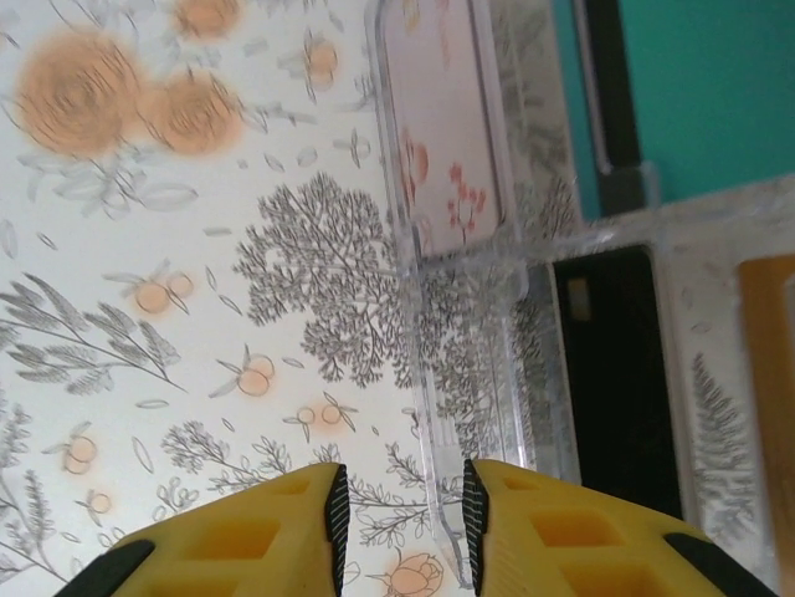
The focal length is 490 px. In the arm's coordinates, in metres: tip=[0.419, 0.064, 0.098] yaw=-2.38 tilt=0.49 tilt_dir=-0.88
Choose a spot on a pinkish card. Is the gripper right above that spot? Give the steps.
Pinkish card: at (449, 177)
Spot straight below the gripper: (396, 407)
Offset right in the picture ≈ 0.015 m
Offset up in the picture ≈ 0.073 m
Picture right, in the arm's axes = (cos(yaw), sin(yaw)) = (cos(-2.38), sin(-2.38)) = (-0.724, -0.690)
Picture up, in the arm's axes = (-sin(yaw), cos(yaw)) = (0.690, -0.724)
Move = offset right · picture right + offset up · picture up = 0.015 · (-0.724, -0.690) + 0.073 · (0.690, -0.724) = (0.040, -0.063) m
Goal = tip + move = (0.419, 0.064) + (0.040, -0.063) = (0.459, 0.001) m
Length of the move = √(0.040² + (-0.063)²) = 0.075 m
Lined up (within 0.02 m)? 0.075 ≥ 0.02, so no
